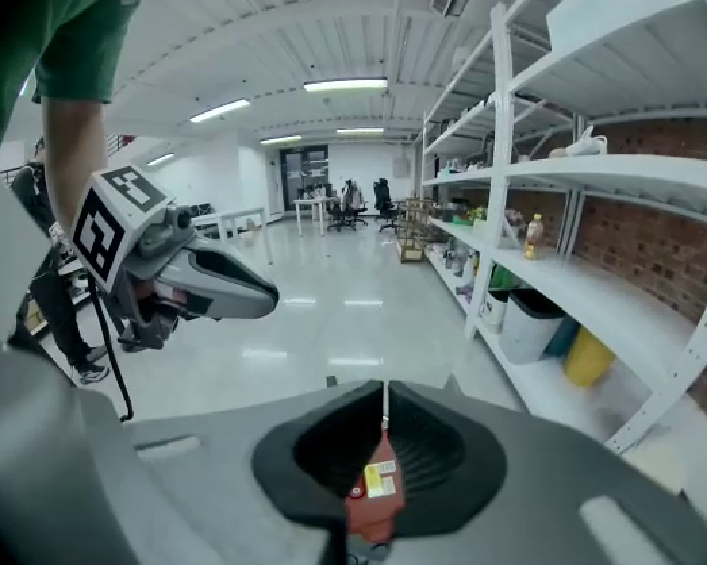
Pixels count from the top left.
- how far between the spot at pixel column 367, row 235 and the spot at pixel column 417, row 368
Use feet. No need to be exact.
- 11 feet
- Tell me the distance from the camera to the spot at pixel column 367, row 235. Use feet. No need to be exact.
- 13 feet
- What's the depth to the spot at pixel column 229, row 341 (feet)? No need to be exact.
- 4 feet
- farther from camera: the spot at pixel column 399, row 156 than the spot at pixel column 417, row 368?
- yes
